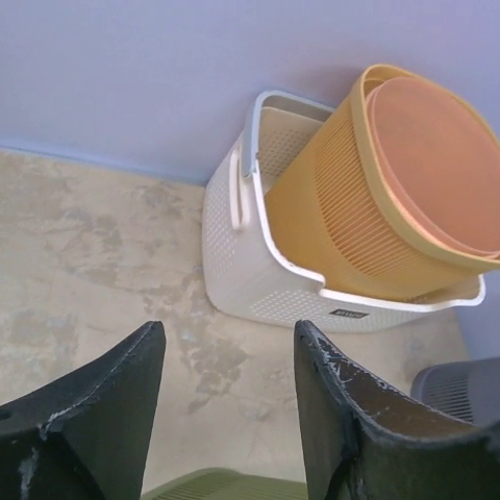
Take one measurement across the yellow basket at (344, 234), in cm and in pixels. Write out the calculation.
Actual size ≈ 24.1 cm
Opposite edges: (320, 128), (452, 284)
Size in pixels = √((452 − 320)² + (284 − 128)²) = 204 px
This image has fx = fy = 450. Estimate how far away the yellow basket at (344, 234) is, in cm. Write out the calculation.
Depth = focal length × actual size / size in pixels = 450 × 24.1 / 204 = 53.2 cm
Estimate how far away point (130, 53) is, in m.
0.495
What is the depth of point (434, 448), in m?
0.044
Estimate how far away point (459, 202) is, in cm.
59.9
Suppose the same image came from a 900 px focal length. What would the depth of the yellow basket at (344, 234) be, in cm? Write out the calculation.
Depth = focal length × actual size / size in pixels = 900 × 24.1 / 204 = 106.3 cm
